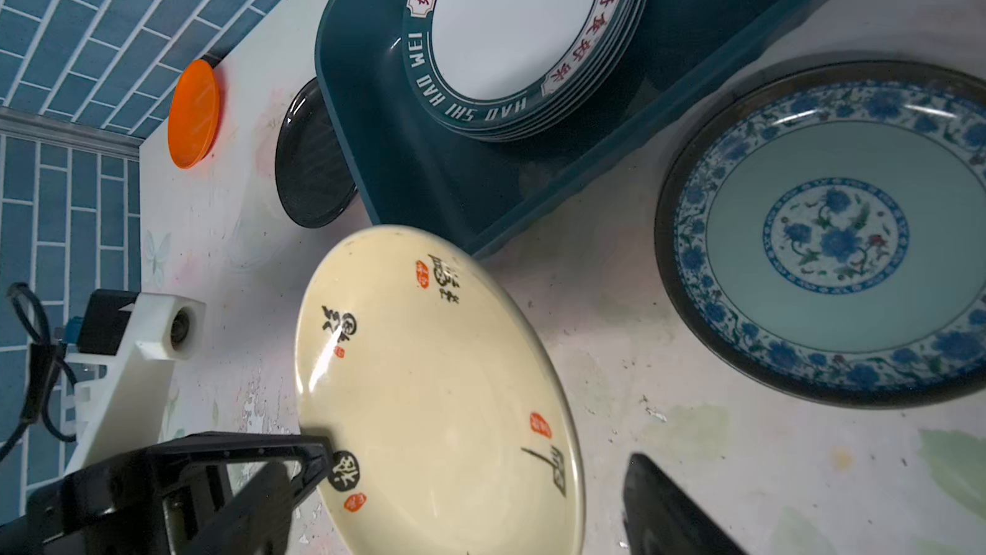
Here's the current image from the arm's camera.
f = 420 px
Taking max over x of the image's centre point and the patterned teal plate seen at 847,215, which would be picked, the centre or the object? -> the object
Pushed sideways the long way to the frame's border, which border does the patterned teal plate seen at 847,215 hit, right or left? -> left
